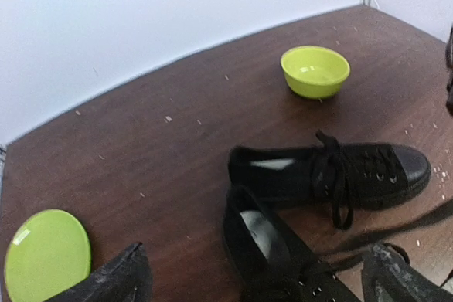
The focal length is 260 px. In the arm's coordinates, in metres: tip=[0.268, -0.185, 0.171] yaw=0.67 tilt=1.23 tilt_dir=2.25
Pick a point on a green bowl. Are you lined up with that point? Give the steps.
Green bowl: at (314, 71)
Spot straight below the gripper: below the image
Gap right in the image ≈ 0.099 m
Gap up in the image ≈ 0.368 m
Image right, in the arm's axes = (cos(yaw), sin(yaw)) = (cos(0.67), sin(0.67)) = (0.784, 0.621)
Image up, in the arm's axes = (-sin(yaw), cos(yaw)) = (-0.621, 0.784)
Move = gap right × image right + gap up × image up = 0.099 × (0.784, 0.621) + 0.368 × (-0.621, 0.784) = (-0.151, 0.350) m
Target = tip + move = (0.268, -0.185) + (-0.151, 0.350) = (0.117, 0.165) m
Length of the move = √((-0.151)² + 0.350²) = 0.381 m
Lined up (within 0.02 m)? 0.381 ≥ 0.02, so no
